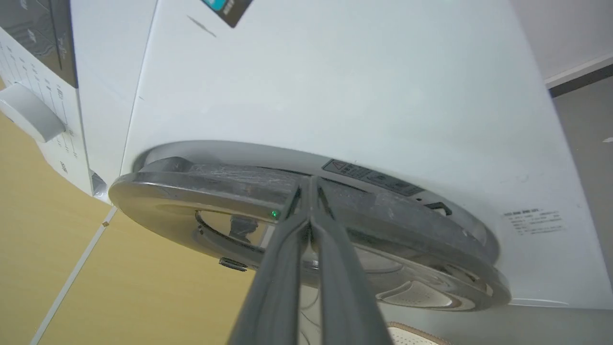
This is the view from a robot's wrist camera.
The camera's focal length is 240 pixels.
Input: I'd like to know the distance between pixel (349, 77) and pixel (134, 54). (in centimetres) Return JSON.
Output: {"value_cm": 12.1}
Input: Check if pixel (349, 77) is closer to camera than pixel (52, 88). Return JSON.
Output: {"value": true}
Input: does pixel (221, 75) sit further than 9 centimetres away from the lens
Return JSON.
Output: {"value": true}
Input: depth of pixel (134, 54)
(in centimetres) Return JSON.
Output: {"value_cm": 13.0}
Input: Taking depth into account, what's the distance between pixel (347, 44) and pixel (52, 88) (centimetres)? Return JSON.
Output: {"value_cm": 23.9}
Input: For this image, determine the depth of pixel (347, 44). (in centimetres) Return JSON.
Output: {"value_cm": 9.7}
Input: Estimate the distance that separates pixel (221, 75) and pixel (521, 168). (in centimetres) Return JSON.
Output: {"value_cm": 17.5}
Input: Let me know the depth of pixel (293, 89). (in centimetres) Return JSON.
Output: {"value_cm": 12.2}
